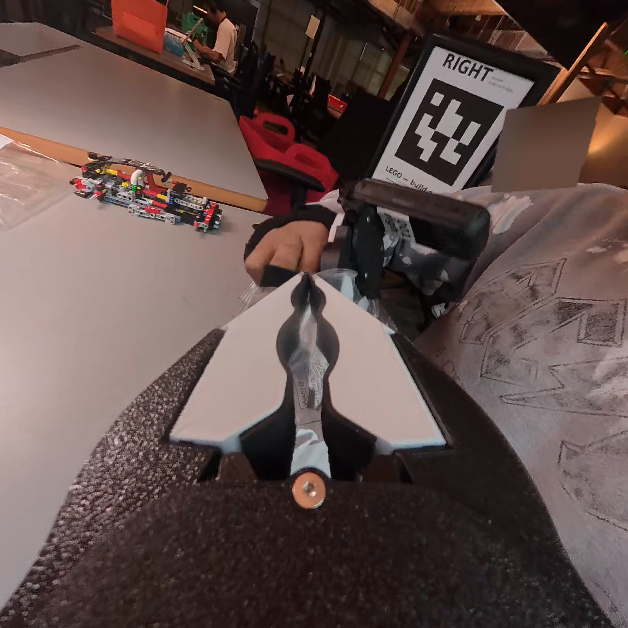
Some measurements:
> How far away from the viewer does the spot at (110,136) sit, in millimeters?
About 591 millimeters.
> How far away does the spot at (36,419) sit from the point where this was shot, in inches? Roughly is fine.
About 9 inches.
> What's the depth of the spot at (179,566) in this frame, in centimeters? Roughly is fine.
About 4 centimeters.
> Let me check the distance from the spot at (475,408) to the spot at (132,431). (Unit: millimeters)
About 82 millimeters.
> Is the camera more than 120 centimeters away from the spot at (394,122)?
No.
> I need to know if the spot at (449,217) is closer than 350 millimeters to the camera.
Yes.
